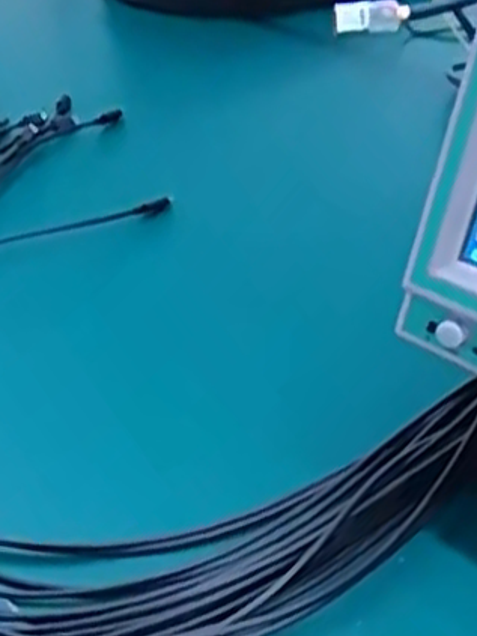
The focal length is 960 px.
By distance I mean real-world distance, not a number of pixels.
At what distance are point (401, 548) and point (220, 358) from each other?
248mm

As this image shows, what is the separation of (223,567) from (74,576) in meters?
0.068

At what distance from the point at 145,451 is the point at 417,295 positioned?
0.263 m

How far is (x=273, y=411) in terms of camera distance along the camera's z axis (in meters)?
0.657

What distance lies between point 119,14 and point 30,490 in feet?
1.951

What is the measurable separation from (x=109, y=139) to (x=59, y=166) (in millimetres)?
62

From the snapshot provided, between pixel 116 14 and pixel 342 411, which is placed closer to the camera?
pixel 342 411

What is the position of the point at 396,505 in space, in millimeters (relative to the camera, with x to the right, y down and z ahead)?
(73, 87, 443)

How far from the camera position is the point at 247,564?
0.414m

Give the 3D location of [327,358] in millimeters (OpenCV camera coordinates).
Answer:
(62, 30, 683)

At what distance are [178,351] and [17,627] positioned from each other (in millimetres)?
271

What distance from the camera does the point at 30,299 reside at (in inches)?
23.45

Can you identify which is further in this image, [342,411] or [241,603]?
[342,411]

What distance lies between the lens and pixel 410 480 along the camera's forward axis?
17.83 inches

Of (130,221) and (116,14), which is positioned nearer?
(130,221)

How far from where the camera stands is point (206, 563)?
41.6 cm

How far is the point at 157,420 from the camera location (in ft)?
2.049

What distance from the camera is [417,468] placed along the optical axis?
0.458 meters

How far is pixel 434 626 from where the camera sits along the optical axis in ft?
1.358

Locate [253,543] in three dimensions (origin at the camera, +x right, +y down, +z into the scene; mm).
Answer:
(7, 101, 423)

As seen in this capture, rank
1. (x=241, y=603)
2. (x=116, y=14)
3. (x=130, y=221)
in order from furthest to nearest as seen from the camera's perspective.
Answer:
(x=116, y=14) > (x=130, y=221) > (x=241, y=603)

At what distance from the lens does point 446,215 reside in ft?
1.302

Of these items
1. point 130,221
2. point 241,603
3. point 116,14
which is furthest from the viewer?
point 116,14
